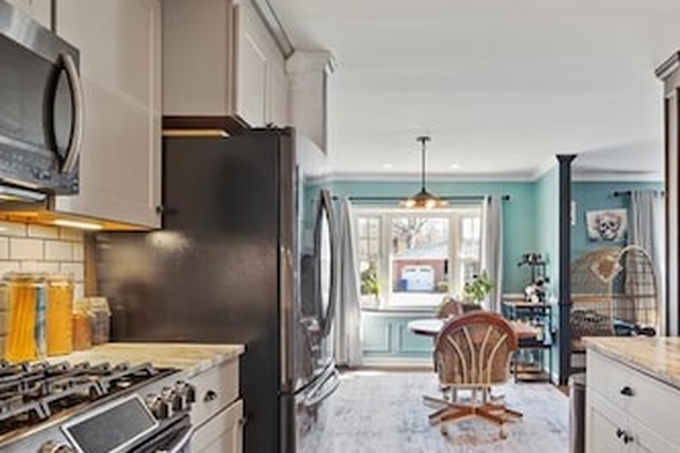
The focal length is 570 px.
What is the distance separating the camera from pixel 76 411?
3.99ft

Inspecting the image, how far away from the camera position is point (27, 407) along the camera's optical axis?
116cm

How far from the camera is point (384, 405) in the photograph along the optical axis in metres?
4.91

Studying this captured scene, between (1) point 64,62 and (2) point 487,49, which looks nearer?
(1) point 64,62

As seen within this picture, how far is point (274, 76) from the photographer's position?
2.88 metres

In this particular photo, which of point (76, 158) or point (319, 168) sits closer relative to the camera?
point (76, 158)

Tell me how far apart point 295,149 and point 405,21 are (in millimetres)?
859

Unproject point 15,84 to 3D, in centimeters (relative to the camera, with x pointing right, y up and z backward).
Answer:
(-76, 33, -148)

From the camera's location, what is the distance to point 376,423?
4314 mm

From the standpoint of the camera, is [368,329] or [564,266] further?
[368,329]

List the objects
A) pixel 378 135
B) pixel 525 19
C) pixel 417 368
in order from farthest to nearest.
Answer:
pixel 417 368
pixel 378 135
pixel 525 19

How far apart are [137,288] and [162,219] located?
29 cm

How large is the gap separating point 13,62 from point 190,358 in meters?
0.99

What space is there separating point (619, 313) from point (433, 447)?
415 centimetres

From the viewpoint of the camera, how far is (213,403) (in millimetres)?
1981

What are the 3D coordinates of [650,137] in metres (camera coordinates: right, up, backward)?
(2.84, 0.81, -4.90)

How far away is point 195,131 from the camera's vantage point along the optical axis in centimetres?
243

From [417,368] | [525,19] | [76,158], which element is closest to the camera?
[76,158]

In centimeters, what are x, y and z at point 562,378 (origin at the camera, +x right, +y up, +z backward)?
(234, -160, -558)

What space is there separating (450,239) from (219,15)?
5.40m

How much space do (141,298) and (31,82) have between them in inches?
39.0

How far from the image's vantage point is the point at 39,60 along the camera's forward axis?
1.58m

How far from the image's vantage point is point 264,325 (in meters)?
2.24
